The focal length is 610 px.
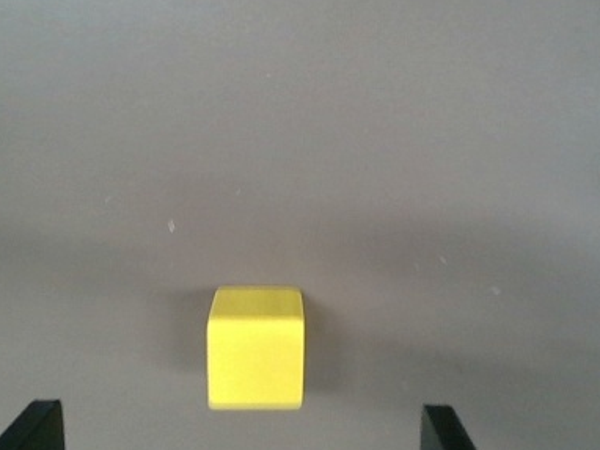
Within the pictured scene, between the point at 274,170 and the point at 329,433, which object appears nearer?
the point at 274,170

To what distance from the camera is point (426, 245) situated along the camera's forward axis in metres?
0.350

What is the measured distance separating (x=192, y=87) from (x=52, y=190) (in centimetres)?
10.0

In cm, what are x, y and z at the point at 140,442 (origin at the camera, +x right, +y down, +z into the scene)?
(-9.9, 13.6, 38.1)

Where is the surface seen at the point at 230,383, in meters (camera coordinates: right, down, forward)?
(-0.036, 0.081, 0.316)

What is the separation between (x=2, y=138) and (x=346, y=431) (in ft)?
0.874

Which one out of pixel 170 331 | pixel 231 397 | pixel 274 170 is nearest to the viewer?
pixel 231 397

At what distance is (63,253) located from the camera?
1.152ft

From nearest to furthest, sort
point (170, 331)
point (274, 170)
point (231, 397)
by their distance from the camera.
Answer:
point (231, 397), point (274, 170), point (170, 331)

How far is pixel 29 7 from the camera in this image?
1.043ft

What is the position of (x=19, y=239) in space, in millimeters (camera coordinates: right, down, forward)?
(-163, 8, 349)

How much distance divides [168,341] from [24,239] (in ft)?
0.338

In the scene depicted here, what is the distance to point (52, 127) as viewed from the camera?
0.334m

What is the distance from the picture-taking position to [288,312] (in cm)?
32.2

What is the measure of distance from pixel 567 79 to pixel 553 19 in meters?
0.033

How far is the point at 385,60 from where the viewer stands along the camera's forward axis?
0.325m

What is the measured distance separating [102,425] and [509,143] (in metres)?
0.295

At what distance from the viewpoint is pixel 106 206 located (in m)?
0.344

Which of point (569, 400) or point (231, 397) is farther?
point (569, 400)

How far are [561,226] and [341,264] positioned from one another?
127 millimetres

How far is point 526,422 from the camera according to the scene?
37.7 centimetres

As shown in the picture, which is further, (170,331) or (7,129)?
(170,331)

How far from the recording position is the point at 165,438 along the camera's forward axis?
380mm
